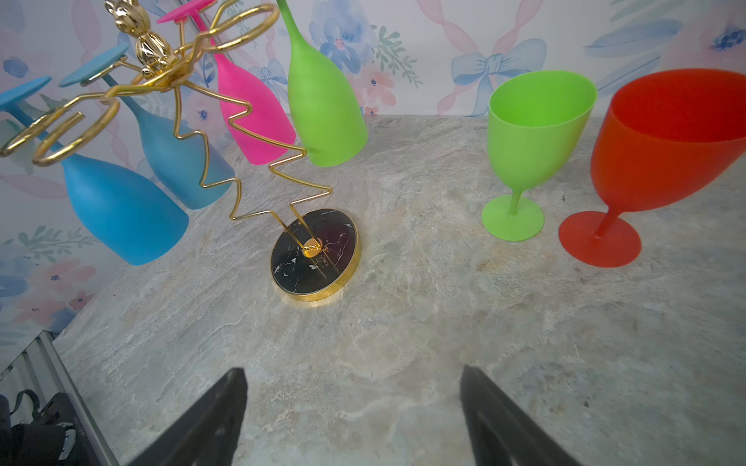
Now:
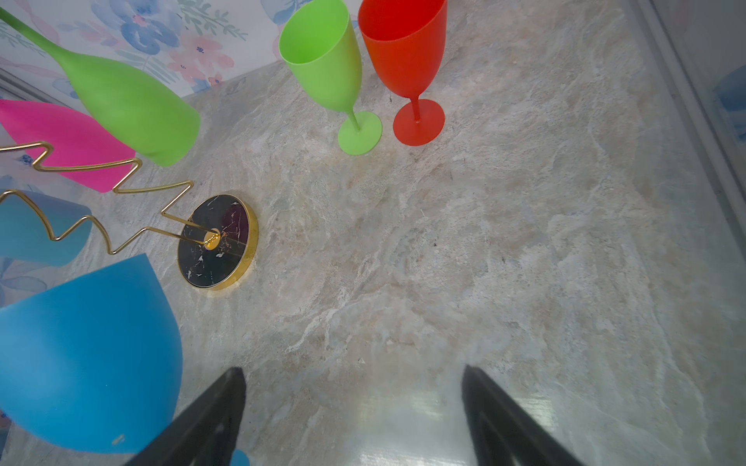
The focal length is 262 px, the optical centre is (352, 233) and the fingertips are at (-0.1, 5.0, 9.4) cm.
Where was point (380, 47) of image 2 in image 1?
[628, 139]
